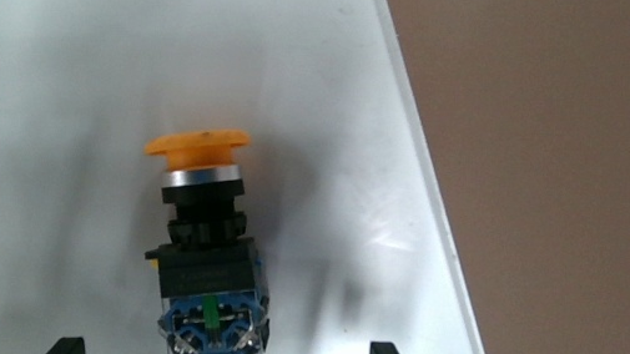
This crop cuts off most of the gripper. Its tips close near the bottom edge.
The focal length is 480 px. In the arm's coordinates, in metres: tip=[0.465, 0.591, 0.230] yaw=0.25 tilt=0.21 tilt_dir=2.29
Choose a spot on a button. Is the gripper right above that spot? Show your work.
Button: pixel (202, 249)
Spot straight below the gripper: (231, 353)
Offset right in the image ~ -0.010 m
Offset up in the image ~ 0.034 m
Image right, in the arm's axes = (cos(yaw), sin(yaw)) = (cos(0.25), sin(0.25)) = (0.969, 0.247)
Image up, in the arm's axes = (-sin(yaw), cos(yaw)) = (-0.247, 0.969)
Move = offset right * image right + offset up * image up = -0.010 * (0.969, 0.247) + 0.034 * (-0.247, 0.969) = (-0.018, 0.030) m
Target = tip + move = (0.465, 0.591) + (-0.018, 0.030) = (0.447, 0.621) m
Distance to move = sqrt((-0.018)**2 + 0.030**2) = 0.035 m
Lined up (within 0.02 m)? 0.035 >= 0.02, so no
